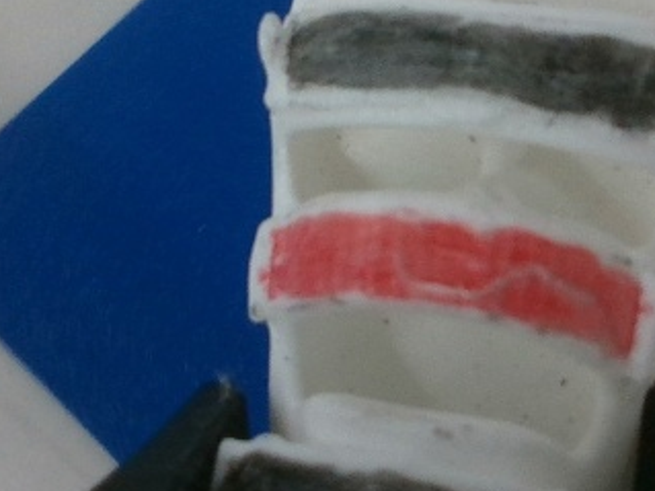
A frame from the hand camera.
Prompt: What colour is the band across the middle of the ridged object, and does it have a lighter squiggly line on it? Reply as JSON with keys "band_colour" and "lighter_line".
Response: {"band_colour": "red", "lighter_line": true}

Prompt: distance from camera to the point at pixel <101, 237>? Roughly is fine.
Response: 17 cm

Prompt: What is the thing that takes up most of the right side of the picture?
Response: It is a white object with raised ridges and hollows between them, though I can't tell exactly what it is.

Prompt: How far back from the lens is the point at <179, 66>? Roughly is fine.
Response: 17 cm

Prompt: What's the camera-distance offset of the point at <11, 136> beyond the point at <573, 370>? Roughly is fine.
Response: 8 cm

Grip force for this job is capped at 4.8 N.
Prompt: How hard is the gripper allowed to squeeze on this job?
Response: The gripper may squeeze with up to 4.8 N of force.

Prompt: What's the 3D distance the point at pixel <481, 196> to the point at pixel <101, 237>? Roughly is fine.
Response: 9 cm

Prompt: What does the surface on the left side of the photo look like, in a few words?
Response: Flat blue area with pale edges

